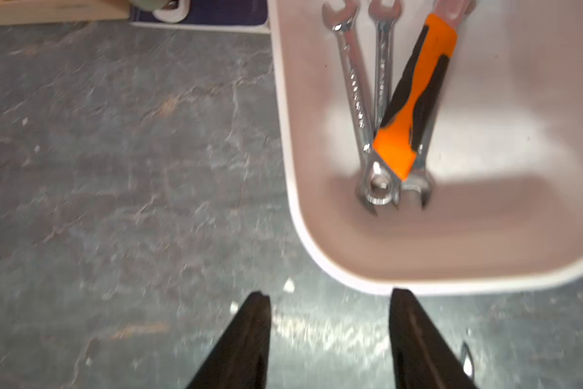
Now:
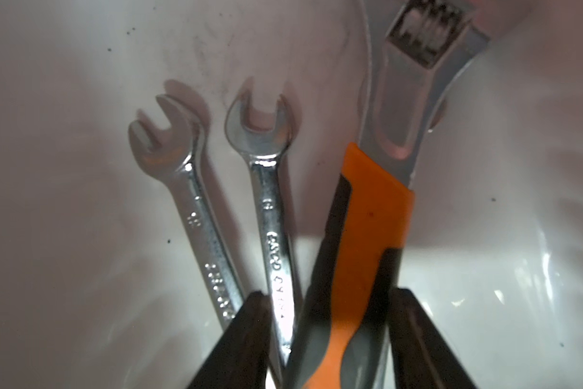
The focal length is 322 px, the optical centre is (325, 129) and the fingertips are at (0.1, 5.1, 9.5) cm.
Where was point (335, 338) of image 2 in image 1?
[412, 95]
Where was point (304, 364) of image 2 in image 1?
[395, 108]
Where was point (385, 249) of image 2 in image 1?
[441, 54]
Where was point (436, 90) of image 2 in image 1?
out of view
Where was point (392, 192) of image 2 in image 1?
[448, 30]
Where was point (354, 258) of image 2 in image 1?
[426, 59]
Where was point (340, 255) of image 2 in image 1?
[420, 57]
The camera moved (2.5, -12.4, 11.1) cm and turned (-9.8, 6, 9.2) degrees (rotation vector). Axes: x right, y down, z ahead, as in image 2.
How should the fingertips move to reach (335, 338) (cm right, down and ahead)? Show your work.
In image 1: (412, 95)
Lens distortion: small
With the camera's turn undone = (412, 95) rotated by (9.8, -6, -9.2) degrees = (368, 28)
Shift in y = 28 - 338 = -310 px
Pixels from centre = 28 - 129 = -101 px
Depth = (focal length · move down - pixels from centre · move ahead) / shift = (322 · (-12.4) - (-101) · 11.1) / (-310) = (-3992.8 - (-1121.1)) / (-310) = -2871.7 / (-310) = 9.3 cm
Right of the camera ≈ 0.3 cm
Down from the camera ≈ 5.6 cm
From the fingertips = (right, down, depth) - fingertips = (0.3, 5.6, 9.3) - (0.1, 5.1, 9.5) = (0.2, 0.5, -0.2) cm
Would the fingertips close on that exact spot? yes
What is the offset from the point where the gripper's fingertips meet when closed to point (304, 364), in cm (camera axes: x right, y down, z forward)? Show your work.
In image 1: (395, 108)
Lens distortion: small
With the camera's turn undone = (395, 108) rotated by (9.8, -6, -9.2) degrees = (353, 44)
Shift in y = 44 - 364 = -320 px
Pixels from centre = 44 - 129 = -85 px
Depth = (focal length · move down - pixels from centre · move ahead) / shift = (322 · (-12.4) - (-85) · 11.1) / (-320) = (-3992.8 - (-943.5)) / (-320) = -3049.3 / (-320) = 9.5 cm
Right of the camera ≈ -0.6 cm
Down from the camera ≈ 6.5 cm
From the fingertips = (right, down, depth) - fingertips = (-0.6, 6.5, 9.5) - (0.1, 5.1, 9.5) = (-0.7, 1.4, 0.0) cm
Would the fingertips close on that exact spot? maybe
